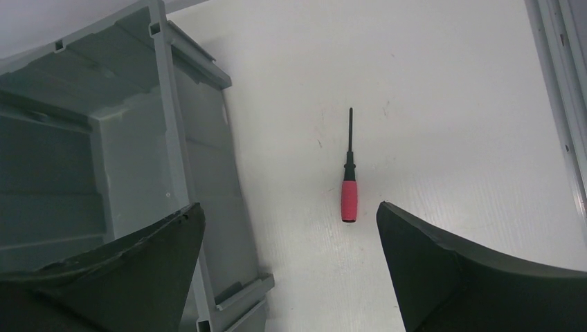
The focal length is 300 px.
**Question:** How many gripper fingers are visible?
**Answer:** Two fingers.

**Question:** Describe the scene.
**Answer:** A screwdriver with a red and black handle lies on a white surface, with its shaft pointing toward the top of the photo. A grey plastic bin stands on the left, and it looks empty from what can be seen. Dark gripper fingers reach in from the bottom, and a grey metal-looking rail runs along the right edge.

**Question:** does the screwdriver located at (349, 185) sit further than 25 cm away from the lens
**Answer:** yes

